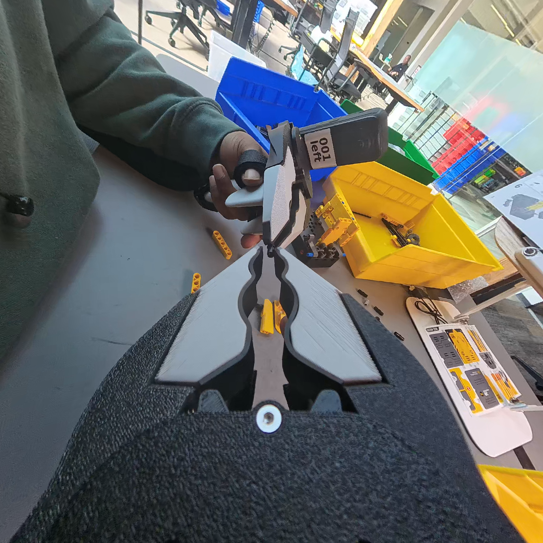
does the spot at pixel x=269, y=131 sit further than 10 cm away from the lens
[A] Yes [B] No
A
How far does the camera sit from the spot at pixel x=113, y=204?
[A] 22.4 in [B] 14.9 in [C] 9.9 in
C
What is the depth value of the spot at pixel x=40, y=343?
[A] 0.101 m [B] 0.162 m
B
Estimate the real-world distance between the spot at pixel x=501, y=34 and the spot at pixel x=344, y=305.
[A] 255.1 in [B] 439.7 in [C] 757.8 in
A
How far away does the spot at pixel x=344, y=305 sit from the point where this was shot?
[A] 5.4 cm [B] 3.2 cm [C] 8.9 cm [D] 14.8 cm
C
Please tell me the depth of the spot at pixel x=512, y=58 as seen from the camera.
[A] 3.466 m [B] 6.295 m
A
